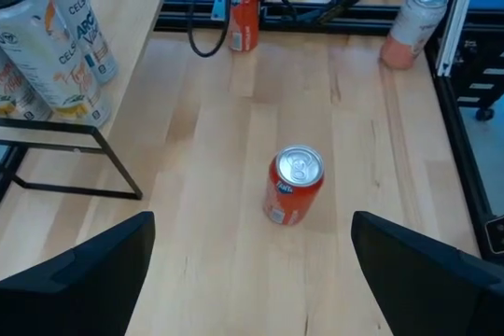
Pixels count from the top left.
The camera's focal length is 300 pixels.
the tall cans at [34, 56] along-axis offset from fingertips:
17.2 cm.
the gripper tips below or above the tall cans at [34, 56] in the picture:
Below.
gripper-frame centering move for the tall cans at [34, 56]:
Left: 16.9 cm and up: 6.0 cm.
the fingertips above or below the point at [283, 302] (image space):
Above.
